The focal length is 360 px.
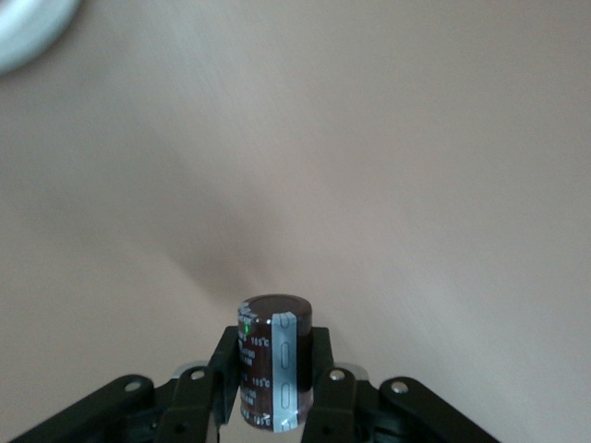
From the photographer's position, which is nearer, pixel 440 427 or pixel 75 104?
pixel 440 427

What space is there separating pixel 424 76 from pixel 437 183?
0.211ft

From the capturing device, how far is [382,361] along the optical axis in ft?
0.753

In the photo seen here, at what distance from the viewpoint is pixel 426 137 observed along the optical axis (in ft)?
0.708

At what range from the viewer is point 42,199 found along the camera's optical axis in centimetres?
21.2

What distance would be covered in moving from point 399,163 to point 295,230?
0.245ft

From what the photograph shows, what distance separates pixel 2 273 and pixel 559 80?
1.173 feet

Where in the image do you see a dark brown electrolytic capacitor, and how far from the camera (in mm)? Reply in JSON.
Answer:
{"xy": [273, 354], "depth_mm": 131}

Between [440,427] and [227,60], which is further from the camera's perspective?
[227,60]

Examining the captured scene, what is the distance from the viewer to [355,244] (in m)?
0.221

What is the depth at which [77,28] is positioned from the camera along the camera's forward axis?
0.203 metres

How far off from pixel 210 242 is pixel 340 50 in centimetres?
13.8

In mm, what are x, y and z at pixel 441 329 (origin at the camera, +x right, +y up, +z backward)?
(92, -67, -228)

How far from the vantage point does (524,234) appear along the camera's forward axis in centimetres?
22.4

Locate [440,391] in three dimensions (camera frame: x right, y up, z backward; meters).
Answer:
(0.093, -0.109, -0.233)

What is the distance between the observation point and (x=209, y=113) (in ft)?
0.690

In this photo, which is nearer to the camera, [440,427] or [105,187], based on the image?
[440,427]

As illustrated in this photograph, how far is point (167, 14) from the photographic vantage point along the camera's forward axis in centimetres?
20.4
